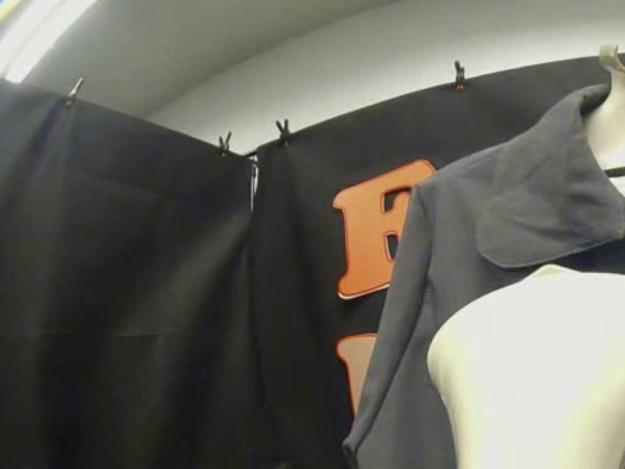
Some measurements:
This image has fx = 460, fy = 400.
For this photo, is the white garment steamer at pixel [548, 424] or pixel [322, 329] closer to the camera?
The white garment steamer at pixel [548, 424]

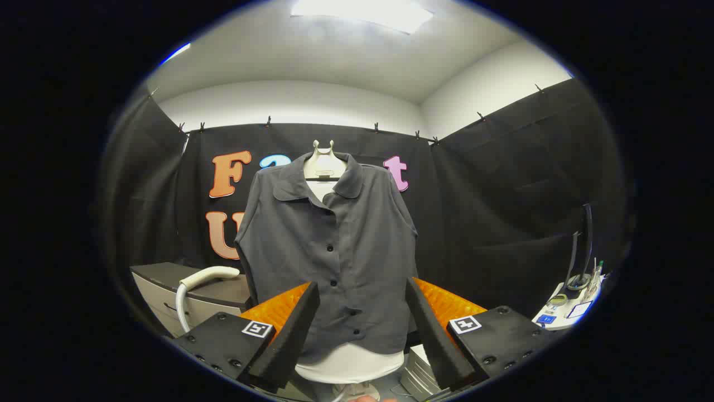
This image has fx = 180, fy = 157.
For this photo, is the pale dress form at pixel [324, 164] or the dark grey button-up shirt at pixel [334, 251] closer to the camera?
The dark grey button-up shirt

